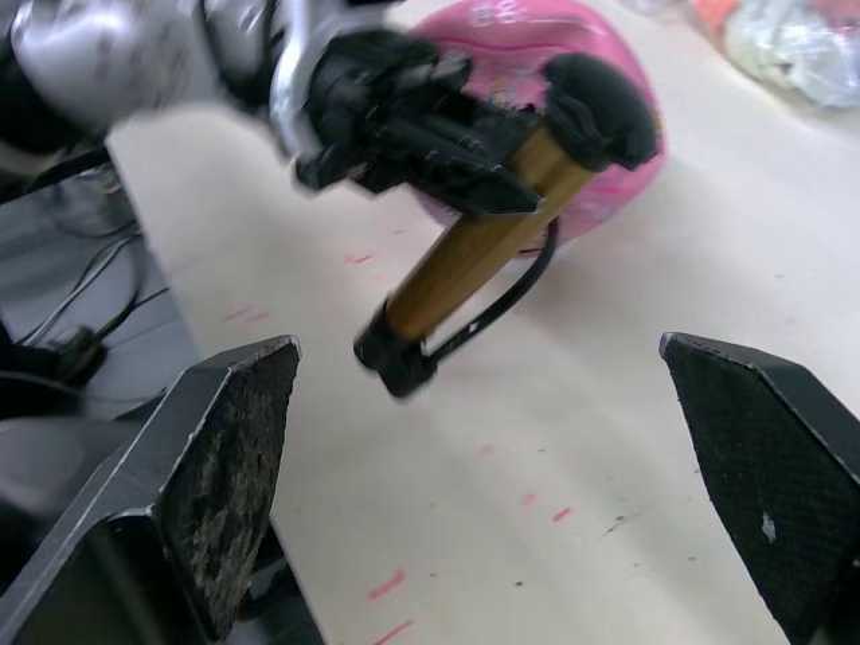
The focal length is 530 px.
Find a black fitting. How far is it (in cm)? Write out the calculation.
Pixel: (601, 120)
Endpoints: (599, 60), (603, 170)
Apparent size = √((603 − 599)² + (170 − 60)²) = 110 px
Physical size ≈ 3.5 cm
Distance = focal length × physical size / apparent size = 530 × 3.5 / 110 = 16.9 cm
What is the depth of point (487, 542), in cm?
27.5
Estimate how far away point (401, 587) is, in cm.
26.3
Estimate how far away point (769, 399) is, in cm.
7.1
